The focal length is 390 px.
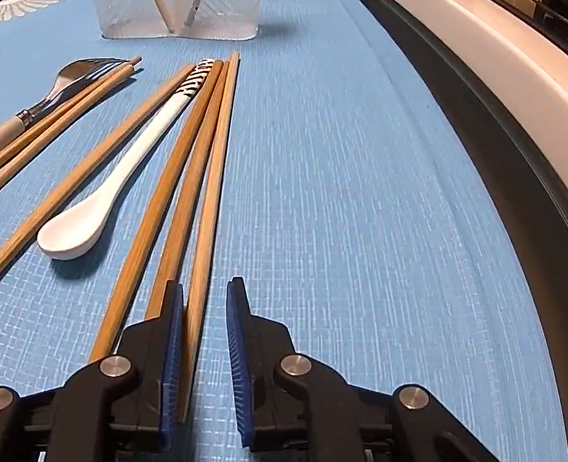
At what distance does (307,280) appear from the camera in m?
0.14

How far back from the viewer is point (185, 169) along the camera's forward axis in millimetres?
171

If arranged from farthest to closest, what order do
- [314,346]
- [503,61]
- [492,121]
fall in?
[492,121] > [503,61] > [314,346]

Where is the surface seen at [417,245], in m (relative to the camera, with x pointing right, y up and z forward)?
(0.056, -0.006, 0.155)

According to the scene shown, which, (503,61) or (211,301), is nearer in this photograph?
(211,301)

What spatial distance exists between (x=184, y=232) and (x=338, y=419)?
0.324 ft

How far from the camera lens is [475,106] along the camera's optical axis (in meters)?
0.25

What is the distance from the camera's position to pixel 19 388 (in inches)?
3.76

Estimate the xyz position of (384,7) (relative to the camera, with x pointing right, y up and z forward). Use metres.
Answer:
(0.131, 0.255, 0.391)

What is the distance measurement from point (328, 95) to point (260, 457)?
0.20 metres

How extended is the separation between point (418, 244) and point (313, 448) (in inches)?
4.41

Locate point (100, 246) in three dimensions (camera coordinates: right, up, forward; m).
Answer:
(-0.071, -0.007, 0.138)

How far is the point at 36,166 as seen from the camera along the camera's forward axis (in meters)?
0.16

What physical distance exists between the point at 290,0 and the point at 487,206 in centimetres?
31.0

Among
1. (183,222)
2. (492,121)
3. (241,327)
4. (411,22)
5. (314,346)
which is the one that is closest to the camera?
(241,327)

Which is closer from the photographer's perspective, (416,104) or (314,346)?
(314,346)

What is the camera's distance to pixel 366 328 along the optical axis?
0.422 ft

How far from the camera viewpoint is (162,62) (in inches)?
9.72

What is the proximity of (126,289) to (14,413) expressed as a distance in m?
0.07

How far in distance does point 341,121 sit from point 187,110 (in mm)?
87

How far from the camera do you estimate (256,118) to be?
0.665ft

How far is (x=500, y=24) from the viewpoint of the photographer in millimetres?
240
